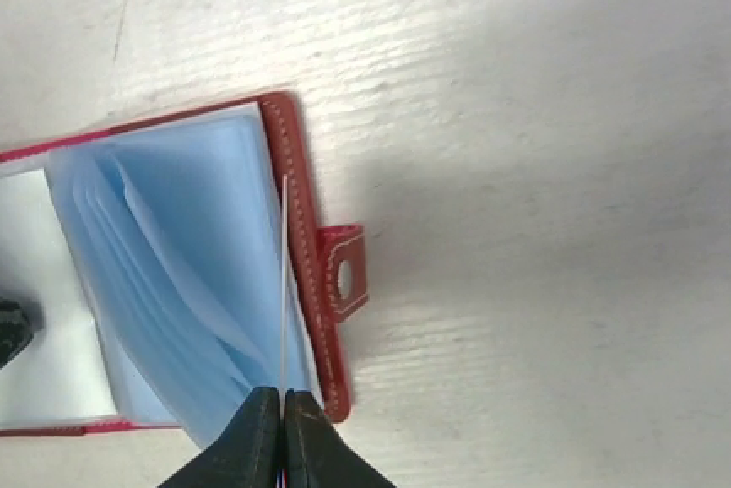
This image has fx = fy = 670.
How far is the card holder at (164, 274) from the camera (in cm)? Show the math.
Physical size ≈ 10.0 cm
Edges: (100, 131), (163, 423)
Apparent size = √((163 − 100)² + (423 − 131)²) = 299 px
Depth = focal length × physical size ÷ apparent size = 670 × 10.0 ÷ 299 = 22.4 cm
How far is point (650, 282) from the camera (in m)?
0.18
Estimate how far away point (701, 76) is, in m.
0.16
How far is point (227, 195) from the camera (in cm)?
19.1
